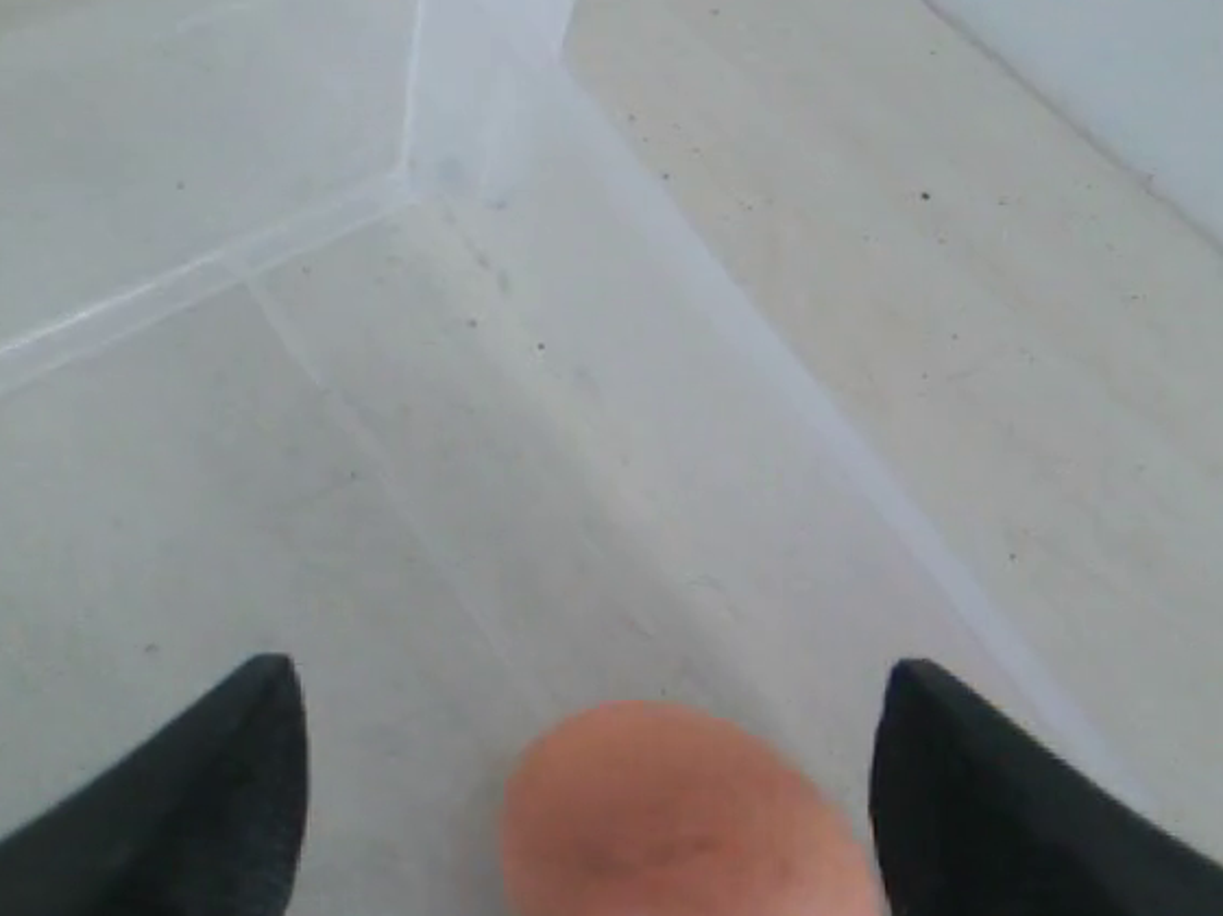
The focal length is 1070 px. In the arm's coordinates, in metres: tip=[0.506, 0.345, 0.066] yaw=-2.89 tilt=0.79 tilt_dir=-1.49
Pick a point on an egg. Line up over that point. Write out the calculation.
Egg: at (689, 858)
Going straight down, the gripper lands at: (563, 763)
Error right in the image ≈ 0.014 m
Error up in the image ≈ -0.012 m
Image right, in the arm's axes = (cos(yaw), sin(yaw)) = (cos(-2.89), sin(-2.89)) = (-0.969, -0.249)
Image up, in the arm's axes = (-sin(yaw), cos(yaw)) = (0.249, -0.969)
Move = error right * image right + error up * image up = 0.014 * (-0.969, -0.249) + (-0.012) * (0.249, -0.969) = (-0.017, 0.008) m
Goal = tip + move = (0.506, 0.345) + (-0.017, 0.008) = (0.489, 0.353) m
Distance to move = sqrt((-0.017)^2 + 0.008^2) = 0.019 m
Lined up before the move (within 0.02 m)? 0.019 < 0.02, so yes
